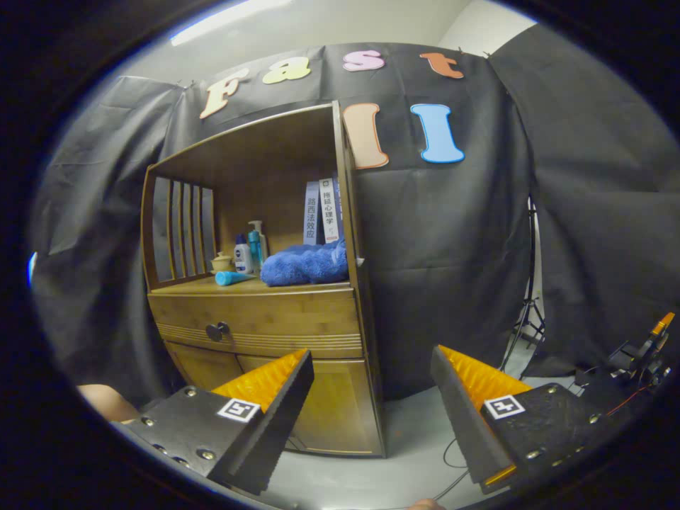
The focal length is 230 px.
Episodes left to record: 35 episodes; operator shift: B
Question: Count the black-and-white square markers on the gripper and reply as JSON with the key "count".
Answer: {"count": 2}

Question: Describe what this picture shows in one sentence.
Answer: A fisheye view past two gripper jaws shows a cabinet with books, bottles and a blue towel on its open shelf, in front of black cloth decorated with colourful letters.

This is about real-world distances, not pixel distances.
Question: Calculate the distance from pixel (472, 137) to pixel (540, 158).
Answer: About 32.6 centimetres

Question: Camera-wise, the wooden cabinet at (263, 333) or the small bottles at (244, 255), which is closer?
Answer: The wooden cabinet

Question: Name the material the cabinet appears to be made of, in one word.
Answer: Wood

Question: In this picture, how far from the camera is pixel (540, 158)?
Answer: About 59.5 centimetres

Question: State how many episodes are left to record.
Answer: There are 35 episodes left to record.

Question: Depth estimate for pixel (256, 256), please.
Answer: About 72.6 centimetres

